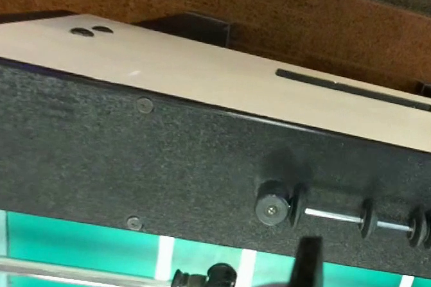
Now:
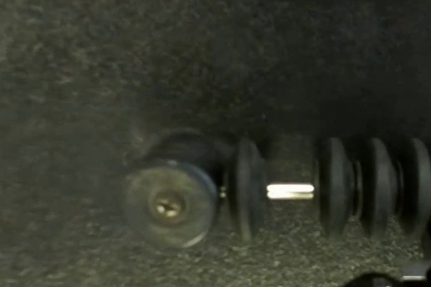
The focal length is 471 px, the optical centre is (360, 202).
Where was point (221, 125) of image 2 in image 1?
[289, 179]
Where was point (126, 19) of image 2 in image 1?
[265, 137]
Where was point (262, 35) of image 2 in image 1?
[312, 150]
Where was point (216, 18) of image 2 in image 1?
[297, 142]
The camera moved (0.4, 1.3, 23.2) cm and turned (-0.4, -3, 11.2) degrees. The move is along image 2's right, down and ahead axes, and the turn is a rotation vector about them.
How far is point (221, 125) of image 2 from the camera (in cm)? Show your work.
Same point in image 1: (289, 179)
Lens distortion: small
Corrected for the turn = (289, 179) rotated by (0.4, 3, -11.2) degrees = (310, 188)
Disparity in x = 310 - 221 = 89 px
Pixels from centre = 310 - 360 = -50 px
Depth = (focal length × move right - pixels from centre × move ahead) / disparity = (471 × 0.4 - (-50) × 23.2) / 89 = (188.4 - (-1160)) / 89 = 1348.4 / 89 = 15.2 cm
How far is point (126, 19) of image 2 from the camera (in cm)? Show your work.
Same point in image 1: (265, 137)
Lens distortion: small
Corrected for the turn = (265, 137) rotated by (0.4, 3, -11.2) degrees = (279, 151)
Disparity in x = 279 - 126 = 153 px
Pixels from centre = 279 - 360 = -81 px
Depth = (focal length × move right - pixels from centre × move ahead) / disparity = (471 × 0.4 - (-81) × 23.2) / 153 = (188.4 - (-1879.2)) / 153 = 2067.6 / 153 = 13.5 cm
